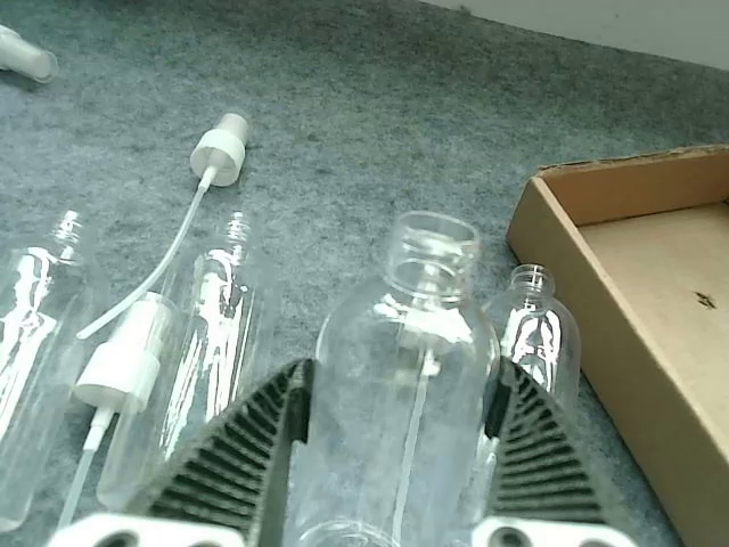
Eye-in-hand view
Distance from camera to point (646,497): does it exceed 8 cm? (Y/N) Y
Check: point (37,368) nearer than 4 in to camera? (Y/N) N
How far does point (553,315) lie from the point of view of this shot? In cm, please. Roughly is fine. 19 cm
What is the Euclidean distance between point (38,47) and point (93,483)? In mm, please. 270 mm
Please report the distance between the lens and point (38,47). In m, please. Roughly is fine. 0.31 m
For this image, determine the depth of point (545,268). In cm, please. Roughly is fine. 23 cm
